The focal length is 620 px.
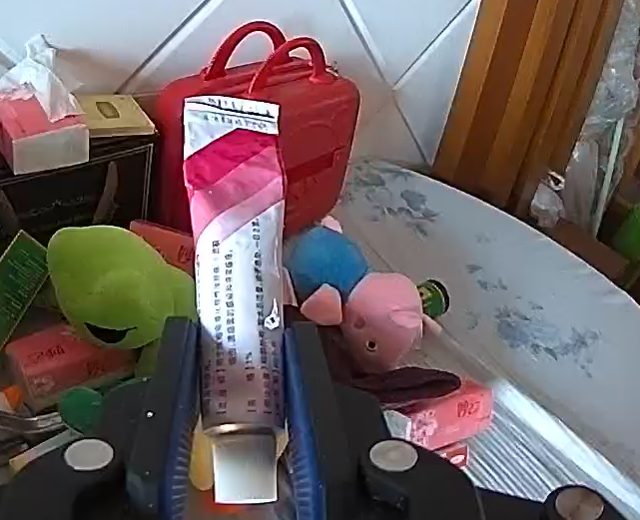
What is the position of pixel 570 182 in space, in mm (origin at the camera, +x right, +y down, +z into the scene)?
(731, -205, 1668)

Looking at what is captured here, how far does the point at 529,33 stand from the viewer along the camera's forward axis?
3.904 ft

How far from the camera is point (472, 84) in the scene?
1.211m

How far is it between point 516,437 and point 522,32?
33.07 inches

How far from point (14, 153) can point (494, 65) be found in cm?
95.2

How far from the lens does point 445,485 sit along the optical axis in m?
0.083

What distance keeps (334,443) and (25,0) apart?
0.748 meters

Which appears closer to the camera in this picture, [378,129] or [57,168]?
[57,168]

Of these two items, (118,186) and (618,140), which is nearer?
(118,186)

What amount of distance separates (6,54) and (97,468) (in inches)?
29.57

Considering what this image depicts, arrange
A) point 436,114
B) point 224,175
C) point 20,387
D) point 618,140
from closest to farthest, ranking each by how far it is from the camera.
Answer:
point 224,175, point 20,387, point 436,114, point 618,140

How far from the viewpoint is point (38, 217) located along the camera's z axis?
0.664 meters

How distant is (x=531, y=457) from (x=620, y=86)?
1.202 m

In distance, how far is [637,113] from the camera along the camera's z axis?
1.618m

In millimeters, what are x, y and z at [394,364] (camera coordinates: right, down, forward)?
(91, 126, 726)

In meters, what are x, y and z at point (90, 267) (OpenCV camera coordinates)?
(-0.211, 0.010, 0.543)

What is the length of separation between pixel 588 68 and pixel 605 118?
0.789 ft

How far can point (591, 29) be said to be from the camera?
4.195ft

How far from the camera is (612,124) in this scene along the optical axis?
159.6cm

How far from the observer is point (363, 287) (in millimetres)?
718

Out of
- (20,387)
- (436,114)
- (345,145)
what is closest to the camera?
(20,387)

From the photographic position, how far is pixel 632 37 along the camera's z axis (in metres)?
1.495

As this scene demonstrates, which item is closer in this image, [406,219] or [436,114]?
[406,219]
